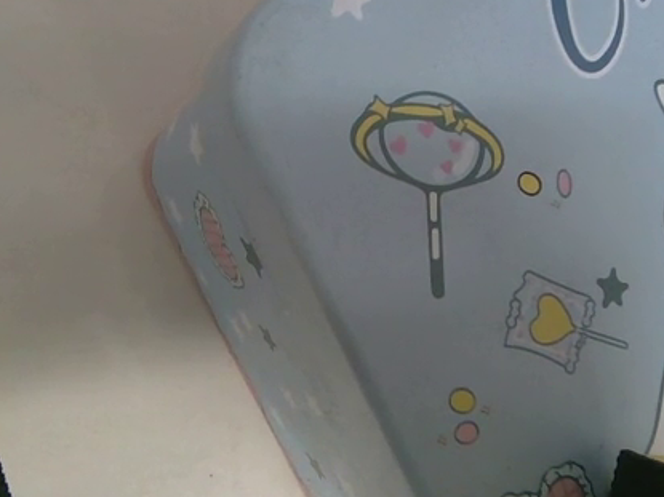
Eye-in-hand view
Calculate the distance from the spot at <559, 400> to the spot at <106, 99>. In centimeters, please. Answer: Approximately 10.6 cm
Which is closest to the camera between the spot at <559, 400> and the spot at <144, 333>? Answer: The spot at <559, 400>
At what distance from the camera does the spot at <637, 79> appear, in centimeters? Answer: Approximately 9.7 cm
Depth to the spot at <106, 99>, please. In centimeters, please. Answer: Approximately 13.4 cm
